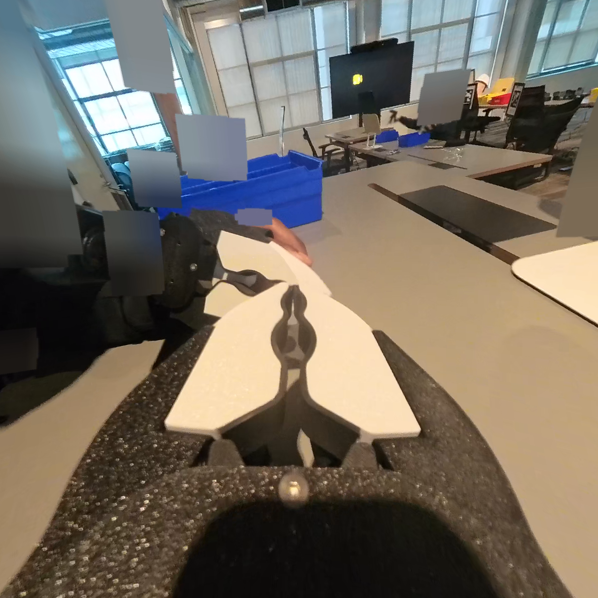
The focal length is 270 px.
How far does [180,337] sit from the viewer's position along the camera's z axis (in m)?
0.30

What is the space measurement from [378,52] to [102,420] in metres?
6.02

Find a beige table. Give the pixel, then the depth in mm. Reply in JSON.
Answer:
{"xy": [422, 293], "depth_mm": 298}

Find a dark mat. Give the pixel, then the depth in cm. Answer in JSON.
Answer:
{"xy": [474, 210], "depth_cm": 44.3}

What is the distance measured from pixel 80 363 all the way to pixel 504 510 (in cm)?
37.0

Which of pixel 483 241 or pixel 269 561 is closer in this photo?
pixel 269 561

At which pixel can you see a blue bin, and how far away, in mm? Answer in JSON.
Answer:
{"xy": [276, 196], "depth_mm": 463}

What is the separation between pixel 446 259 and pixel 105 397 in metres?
0.41

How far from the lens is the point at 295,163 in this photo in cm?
59.2

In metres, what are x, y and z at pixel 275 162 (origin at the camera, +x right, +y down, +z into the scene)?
(-0.055, -0.312, 0.620)

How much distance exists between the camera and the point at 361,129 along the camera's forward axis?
4545 millimetres

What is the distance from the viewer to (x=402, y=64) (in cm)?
452.4

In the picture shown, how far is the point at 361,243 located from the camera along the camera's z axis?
0.42 metres

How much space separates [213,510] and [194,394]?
1.16 inches

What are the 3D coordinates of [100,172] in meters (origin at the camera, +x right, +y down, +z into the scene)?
(-2.571, -1.638, 3.437)

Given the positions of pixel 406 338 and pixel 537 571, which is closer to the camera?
pixel 537 571

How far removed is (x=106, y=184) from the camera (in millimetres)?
3464

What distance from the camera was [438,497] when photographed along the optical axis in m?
0.05

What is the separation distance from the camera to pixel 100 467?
0.175 ft
